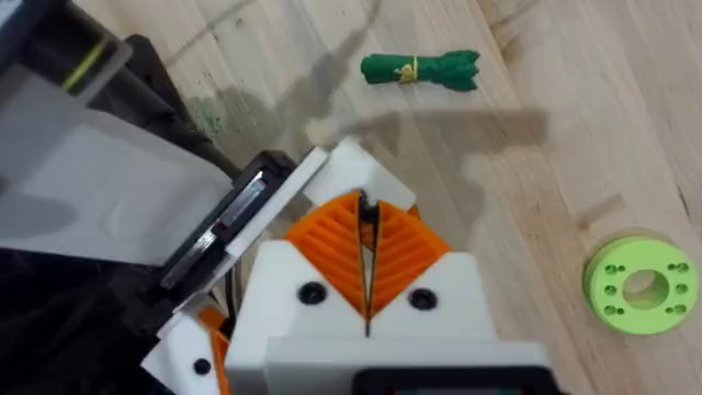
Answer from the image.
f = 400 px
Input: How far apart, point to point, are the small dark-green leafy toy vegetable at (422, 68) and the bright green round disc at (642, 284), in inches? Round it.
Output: Approx. 11 in.
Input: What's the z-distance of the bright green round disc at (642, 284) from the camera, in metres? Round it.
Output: Approx. 0.37 m.
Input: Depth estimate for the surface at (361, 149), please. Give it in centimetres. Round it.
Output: Approx. 21 cm.
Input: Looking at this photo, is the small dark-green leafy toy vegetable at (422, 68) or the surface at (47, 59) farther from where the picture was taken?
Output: The small dark-green leafy toy vegetable at (422, 68).
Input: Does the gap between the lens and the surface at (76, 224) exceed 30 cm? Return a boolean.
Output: False
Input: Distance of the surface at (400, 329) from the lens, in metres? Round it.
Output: Approx. 0.12 m.
